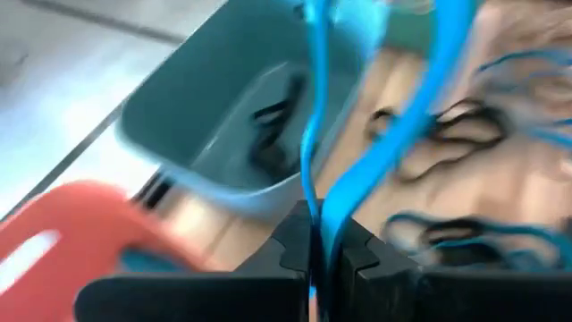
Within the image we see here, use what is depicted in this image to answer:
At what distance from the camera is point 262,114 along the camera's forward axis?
371 millimetres

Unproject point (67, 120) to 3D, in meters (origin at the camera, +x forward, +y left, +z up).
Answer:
(1.741, 1.339, 0.263)

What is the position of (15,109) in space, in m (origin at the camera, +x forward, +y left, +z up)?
(1.853, 1.759, 0.349)

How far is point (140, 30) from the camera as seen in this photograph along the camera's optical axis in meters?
2.188

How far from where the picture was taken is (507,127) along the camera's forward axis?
337 millimetres

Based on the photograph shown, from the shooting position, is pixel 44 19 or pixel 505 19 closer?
pixel 505 19

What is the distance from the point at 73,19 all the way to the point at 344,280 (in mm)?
3220

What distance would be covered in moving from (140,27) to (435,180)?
253.7 cm

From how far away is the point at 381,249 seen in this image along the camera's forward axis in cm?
6.7

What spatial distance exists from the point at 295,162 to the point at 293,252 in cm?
27.9

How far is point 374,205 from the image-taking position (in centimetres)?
31.0

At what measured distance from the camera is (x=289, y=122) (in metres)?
0.379

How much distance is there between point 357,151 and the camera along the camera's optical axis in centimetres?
35.0

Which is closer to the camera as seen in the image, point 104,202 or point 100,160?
point 104,202

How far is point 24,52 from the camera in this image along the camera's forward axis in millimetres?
2215

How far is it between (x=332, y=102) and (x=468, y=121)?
0.169 metres

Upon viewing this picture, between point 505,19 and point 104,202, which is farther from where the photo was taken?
point 505,19

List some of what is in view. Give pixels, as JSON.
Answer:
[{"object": "thin blue rubber band", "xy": [420, 106]}]
